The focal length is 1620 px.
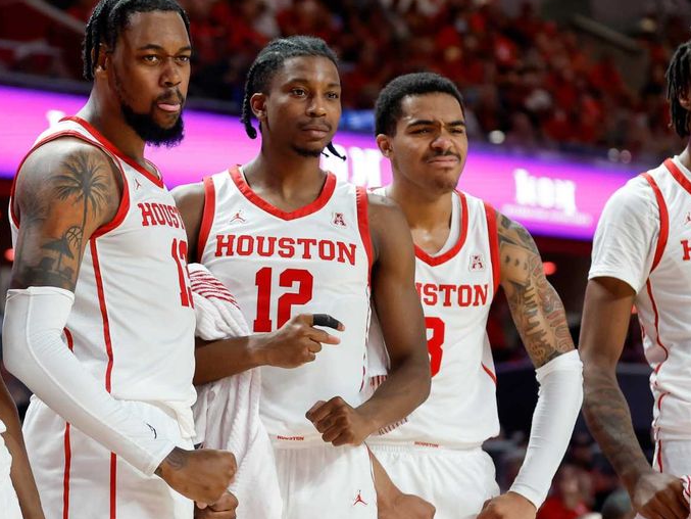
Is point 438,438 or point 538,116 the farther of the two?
point 538,116

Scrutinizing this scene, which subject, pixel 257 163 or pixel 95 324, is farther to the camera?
pixel 257 163

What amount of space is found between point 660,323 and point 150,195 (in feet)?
5.81

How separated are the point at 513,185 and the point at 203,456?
1159 centimetres

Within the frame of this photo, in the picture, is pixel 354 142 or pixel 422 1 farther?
pixel 422 1

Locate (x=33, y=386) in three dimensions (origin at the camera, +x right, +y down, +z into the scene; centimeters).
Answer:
(-70, 28, 362)

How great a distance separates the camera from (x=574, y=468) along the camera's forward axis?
1187cm

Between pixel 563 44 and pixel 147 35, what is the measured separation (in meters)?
17.7

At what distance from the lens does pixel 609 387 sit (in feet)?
15.9

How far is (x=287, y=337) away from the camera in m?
3.88

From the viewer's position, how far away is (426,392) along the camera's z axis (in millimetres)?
4394

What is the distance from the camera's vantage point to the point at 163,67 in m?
4.00

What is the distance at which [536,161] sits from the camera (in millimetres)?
15159

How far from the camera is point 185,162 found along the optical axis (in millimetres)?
13202

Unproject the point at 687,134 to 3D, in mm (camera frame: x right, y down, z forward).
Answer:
(1088, -398, 5181)

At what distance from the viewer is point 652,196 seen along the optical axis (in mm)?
4945

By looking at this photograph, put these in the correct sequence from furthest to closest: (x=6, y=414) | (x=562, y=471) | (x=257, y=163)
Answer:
(x=562, y=471)
(x=257, y=163)
(x=6, y=414)

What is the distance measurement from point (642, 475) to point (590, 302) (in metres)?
0.59

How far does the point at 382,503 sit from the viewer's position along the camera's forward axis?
4.43 m

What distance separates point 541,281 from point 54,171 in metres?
1.72

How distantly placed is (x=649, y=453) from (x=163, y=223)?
33.5ft

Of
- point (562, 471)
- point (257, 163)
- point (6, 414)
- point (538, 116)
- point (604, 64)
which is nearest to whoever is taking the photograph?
point (6, 414)

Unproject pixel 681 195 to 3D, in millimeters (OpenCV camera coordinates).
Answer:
(1022, -194, 4950)
